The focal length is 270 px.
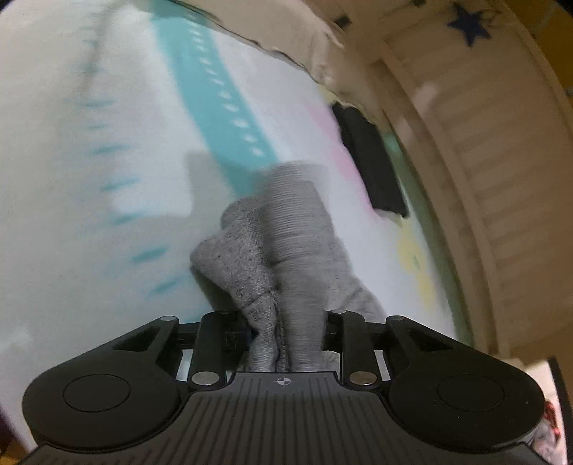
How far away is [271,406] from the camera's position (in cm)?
5.3

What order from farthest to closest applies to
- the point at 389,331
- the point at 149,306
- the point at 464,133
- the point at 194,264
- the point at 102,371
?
the point at 464,133
the point at 194,264
the point at 149,306
the point at 389,331
the point at 102,371

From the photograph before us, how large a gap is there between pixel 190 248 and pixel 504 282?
1.502 metres

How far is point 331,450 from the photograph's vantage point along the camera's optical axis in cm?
4.0

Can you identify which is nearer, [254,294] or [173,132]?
[254,294]

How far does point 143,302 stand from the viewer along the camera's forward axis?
0.114 meters

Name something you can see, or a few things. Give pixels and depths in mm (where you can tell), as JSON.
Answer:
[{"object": "white play mat", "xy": [89, 179], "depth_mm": 108}, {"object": "grey pants", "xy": [286, 250]}]

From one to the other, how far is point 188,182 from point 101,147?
0.063 m

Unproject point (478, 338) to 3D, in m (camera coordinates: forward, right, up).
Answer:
(1.140, 1.048, -0.524)

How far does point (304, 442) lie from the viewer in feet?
0.139

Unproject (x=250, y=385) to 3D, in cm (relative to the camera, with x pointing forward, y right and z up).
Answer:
(6.0, -1.0, -3.6)

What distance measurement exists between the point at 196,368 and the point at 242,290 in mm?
63

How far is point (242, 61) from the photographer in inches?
11.94

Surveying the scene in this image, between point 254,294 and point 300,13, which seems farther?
point 300,13

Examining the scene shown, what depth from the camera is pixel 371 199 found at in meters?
0.490

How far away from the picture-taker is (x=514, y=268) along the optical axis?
3.349 feet

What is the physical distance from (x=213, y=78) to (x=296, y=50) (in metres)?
0.352

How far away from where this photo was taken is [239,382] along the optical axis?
0.200 feet
